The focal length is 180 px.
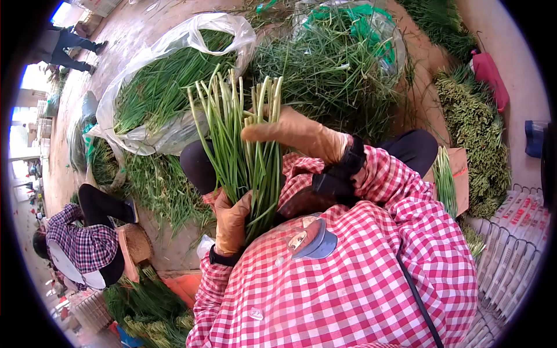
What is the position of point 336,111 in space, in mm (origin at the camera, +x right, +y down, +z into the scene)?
(193, -204, 604)

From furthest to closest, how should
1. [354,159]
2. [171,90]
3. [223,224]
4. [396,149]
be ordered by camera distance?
[171,90] → [396,149] → [223,224] → [354,159]

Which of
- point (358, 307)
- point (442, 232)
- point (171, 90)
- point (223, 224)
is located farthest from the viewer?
point (171, 90)

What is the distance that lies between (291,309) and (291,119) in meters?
0.230

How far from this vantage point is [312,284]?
15.1 centimetres

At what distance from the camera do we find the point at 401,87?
70.3cm

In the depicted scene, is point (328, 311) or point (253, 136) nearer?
point (328, 311)

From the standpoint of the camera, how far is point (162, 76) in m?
0.454

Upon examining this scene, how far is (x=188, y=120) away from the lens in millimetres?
529

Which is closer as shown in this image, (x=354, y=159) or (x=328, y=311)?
(x=328, y=311)

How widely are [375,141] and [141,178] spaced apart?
118.9cm

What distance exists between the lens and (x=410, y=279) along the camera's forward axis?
108 millimetres

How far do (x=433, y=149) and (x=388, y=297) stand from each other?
40.9cm

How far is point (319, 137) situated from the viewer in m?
0.239

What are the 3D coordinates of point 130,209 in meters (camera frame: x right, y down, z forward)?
(-0.984, 0.268, 0.819)

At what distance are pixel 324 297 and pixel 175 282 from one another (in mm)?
1234

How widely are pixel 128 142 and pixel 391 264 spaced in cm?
74.8

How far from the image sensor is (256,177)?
25.7cm

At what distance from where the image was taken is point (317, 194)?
329 millimetres

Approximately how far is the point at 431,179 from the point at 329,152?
488mm

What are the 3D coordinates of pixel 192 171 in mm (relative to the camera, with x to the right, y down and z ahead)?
(-187, 7, 340)

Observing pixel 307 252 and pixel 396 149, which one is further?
pixel 396 149

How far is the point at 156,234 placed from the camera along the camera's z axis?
86.3 cm
